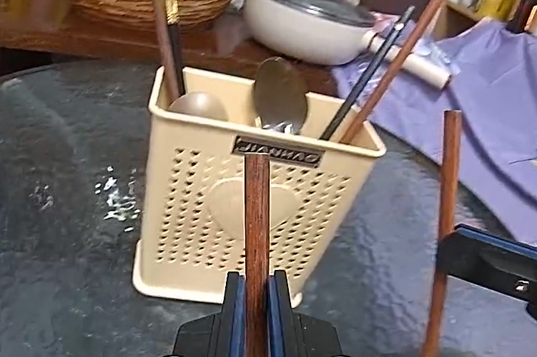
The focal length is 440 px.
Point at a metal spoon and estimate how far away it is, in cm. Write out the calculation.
Position in the image: (281, 88)
Endpoints: (252, 96), (307, 96)
Span in the image = 307 - 252 = 55 px
True span ≈ 3.6 cm
Depth = focal length × true span / span in the image = 440 × 3.6 / 55 = 28.8 cm
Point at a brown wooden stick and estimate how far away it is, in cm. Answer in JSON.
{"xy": [452, 123], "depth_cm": 16.6}
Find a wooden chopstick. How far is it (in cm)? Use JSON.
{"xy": [257, 168], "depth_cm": 11.9}
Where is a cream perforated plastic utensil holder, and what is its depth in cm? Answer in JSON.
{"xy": [189, 245], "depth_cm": 29.5}
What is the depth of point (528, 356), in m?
0.356
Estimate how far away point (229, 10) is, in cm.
104.2
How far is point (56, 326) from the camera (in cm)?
27.0
